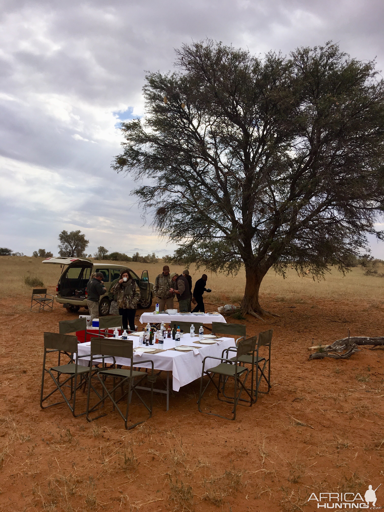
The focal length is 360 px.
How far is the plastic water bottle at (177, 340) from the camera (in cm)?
571.5
